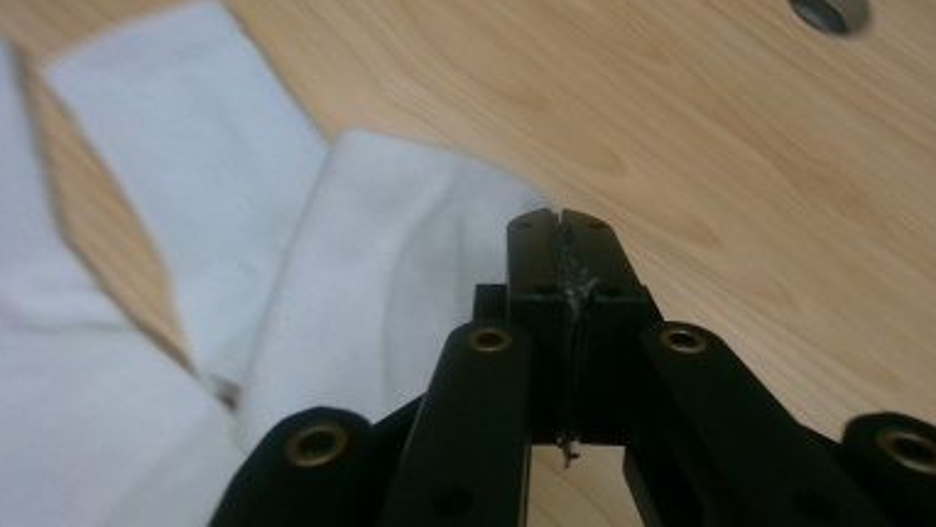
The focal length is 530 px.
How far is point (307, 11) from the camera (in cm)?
23.3
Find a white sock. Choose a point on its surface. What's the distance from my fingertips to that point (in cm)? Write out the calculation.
Where the fingertips would meet: pixel (543, 273), depth ≈ 11.2 cm
White sock: pixel (211, 145), depth ≈ 20.3 cm
Ahead = object depth - fingertip depth = 20.3 - 11.2 = 9.1 cm
Right of the fingertips ≈ -12.0 cm
Down from the fingertips ≈ -4.2 cm
Distance = √(ahead² + right² + down²) = √(9.1² + (-12.0)² + (-4.2)²) = 15.6 cm
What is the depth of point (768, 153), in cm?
23.8
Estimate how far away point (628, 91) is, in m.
0.240
